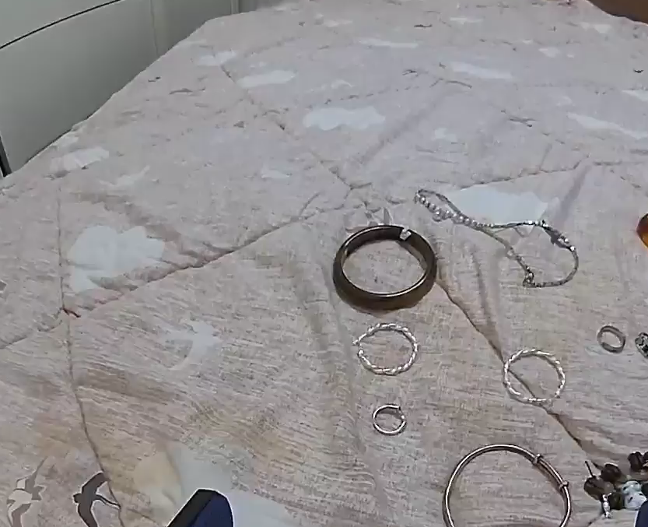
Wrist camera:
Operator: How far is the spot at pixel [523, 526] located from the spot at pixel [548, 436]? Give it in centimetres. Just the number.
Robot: 6.0
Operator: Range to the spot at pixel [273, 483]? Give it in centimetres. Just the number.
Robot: 23.4
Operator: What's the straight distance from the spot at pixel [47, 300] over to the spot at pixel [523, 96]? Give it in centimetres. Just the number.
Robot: 68.6
